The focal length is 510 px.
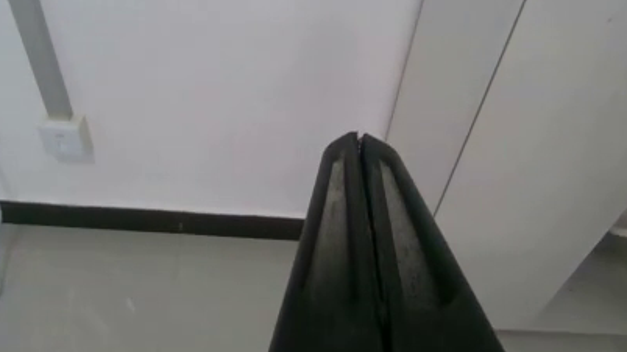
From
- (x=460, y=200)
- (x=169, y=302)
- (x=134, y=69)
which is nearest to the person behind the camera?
(x=460, y=200)

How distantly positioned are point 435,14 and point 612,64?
22.0cm

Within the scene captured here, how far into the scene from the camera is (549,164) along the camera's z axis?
1.730ft

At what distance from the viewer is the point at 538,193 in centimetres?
56.3

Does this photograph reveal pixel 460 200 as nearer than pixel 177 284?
Yes

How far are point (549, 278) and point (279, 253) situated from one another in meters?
0.494

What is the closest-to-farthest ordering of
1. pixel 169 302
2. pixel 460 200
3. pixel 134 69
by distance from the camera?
1. pixel 460 200
2. pixel 134 69
3. pixel 169 302

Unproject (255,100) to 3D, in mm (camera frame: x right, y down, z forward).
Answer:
(-90, -117, 787)

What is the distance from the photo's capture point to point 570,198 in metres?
0.571

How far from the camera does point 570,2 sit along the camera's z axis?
39.4cm

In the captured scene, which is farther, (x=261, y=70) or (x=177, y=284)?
(x=177, y=284)

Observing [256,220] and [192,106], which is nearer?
[192,106]

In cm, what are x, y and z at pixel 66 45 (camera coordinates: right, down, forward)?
(-34.8, -18.3, 71.4)

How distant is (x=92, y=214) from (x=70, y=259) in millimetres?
91

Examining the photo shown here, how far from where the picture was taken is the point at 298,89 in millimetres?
773

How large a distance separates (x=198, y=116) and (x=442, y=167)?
416mm

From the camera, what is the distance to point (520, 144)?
0.503 meters

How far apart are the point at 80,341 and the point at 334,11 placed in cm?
67.1

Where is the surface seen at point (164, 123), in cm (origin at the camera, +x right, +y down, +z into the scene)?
(-23.8, -8.4, 81.6)

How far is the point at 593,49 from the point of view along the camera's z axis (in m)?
0.426

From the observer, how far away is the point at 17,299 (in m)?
0.883

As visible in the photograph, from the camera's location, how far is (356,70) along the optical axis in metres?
0.750

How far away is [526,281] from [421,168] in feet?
0.769
